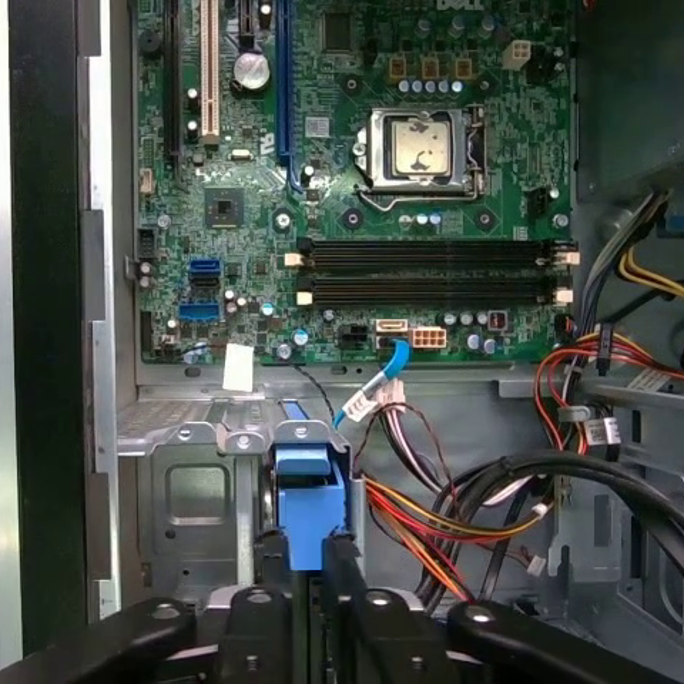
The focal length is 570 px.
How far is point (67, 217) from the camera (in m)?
0.158
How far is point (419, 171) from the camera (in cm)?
31.1
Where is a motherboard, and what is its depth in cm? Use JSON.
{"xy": [354, 181], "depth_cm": 31.5}
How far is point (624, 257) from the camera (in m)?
0.302
